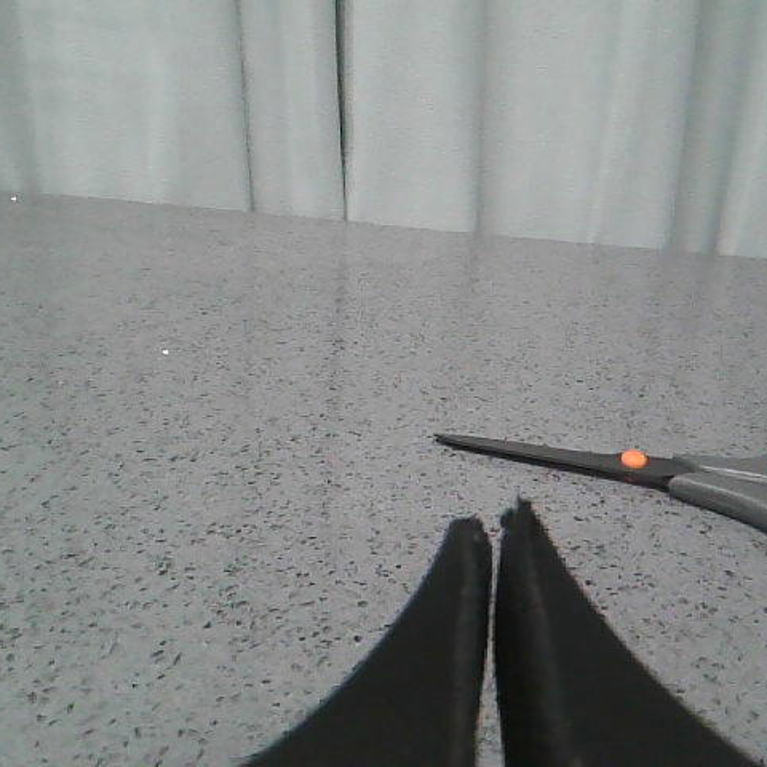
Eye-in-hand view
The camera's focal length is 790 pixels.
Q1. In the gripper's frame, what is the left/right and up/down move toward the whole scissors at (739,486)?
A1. 3.7 in right; 3.2 in down.

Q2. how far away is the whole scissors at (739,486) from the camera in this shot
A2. 11.8 in.

